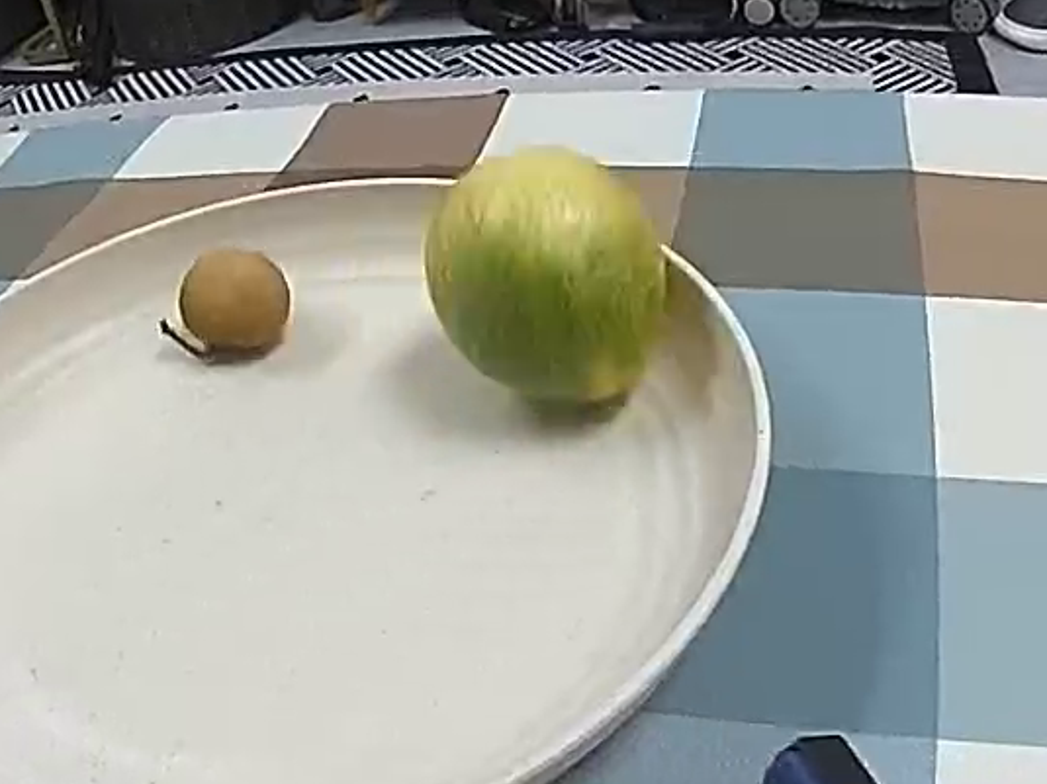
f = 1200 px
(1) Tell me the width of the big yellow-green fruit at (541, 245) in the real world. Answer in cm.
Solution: ~5.1 cm.
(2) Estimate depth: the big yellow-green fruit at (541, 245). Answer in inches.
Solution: ~9.5 in.
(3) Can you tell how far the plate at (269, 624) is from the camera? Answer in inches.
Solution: ~9.3 in.
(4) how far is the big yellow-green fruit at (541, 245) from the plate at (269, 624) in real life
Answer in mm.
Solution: ~94 mm.
